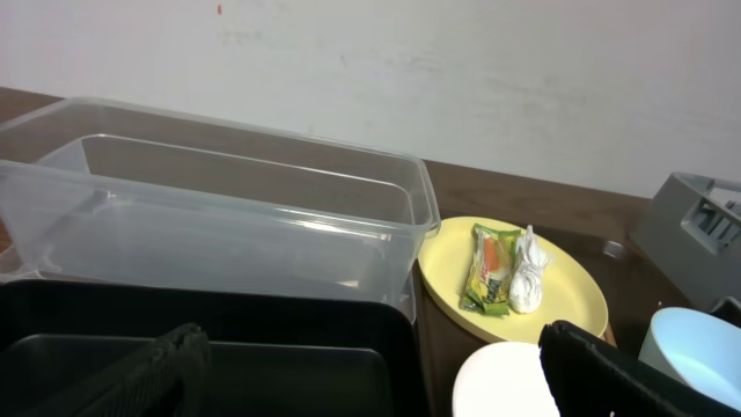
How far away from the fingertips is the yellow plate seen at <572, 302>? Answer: Something like 0.348 meters.
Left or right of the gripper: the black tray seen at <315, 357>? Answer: The answer is left.
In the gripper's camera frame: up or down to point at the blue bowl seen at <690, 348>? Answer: Down in the wrist-cam view.
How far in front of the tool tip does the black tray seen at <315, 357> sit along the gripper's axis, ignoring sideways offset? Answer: About 0.128 meters, forward only.
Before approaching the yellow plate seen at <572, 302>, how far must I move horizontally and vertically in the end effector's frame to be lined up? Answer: It's 0.200 meters right and 0.176 meters down in the gripper's frame.
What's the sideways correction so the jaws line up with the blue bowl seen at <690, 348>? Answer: 0.282 meters right or so.
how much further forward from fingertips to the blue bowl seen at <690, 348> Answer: 0.172 meters ahead.
